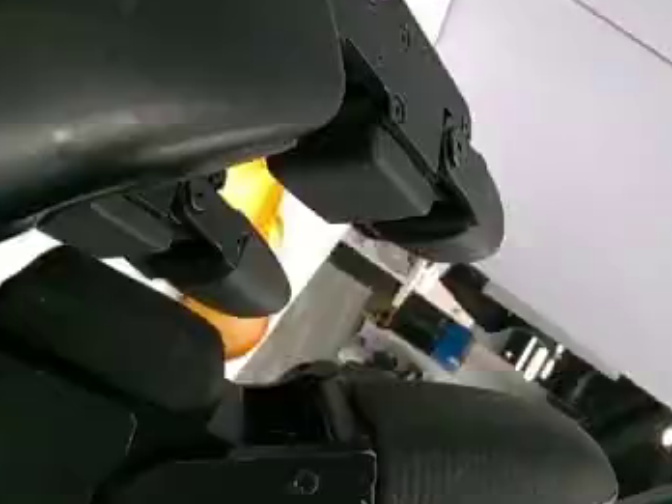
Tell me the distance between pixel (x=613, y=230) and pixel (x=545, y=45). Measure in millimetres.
183 mm
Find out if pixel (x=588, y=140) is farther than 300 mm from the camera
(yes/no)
Yes
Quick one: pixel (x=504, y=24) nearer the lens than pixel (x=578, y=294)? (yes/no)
Yes
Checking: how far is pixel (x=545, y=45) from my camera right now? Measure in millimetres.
610 mm
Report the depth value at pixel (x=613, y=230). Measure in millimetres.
685 mm
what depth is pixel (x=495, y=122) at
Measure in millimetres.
693 mm
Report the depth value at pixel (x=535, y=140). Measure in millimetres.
675 mm
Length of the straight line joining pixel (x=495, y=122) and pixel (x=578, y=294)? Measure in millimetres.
205 mm
